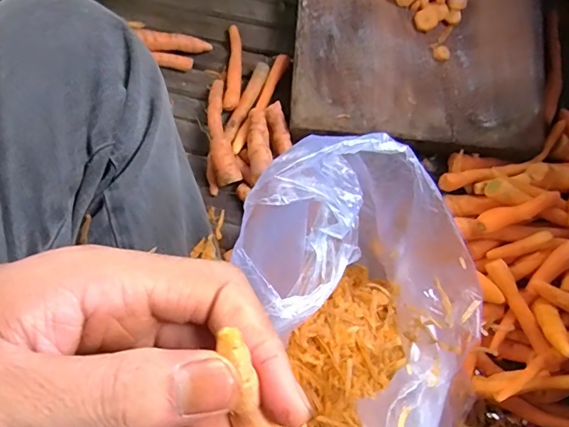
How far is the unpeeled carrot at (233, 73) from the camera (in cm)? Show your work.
Edges: (236, 26), (231, 111)
Physical size ≈ 8.1 cm
Apparent size = sqrt((236 - 231)^2 + (111 - 26)^2) = 85 px
Focal length ≈ 480 px
Distance = focal length * physical size / apparent size = 480 * 8.1 / 85 = 45.7 cm
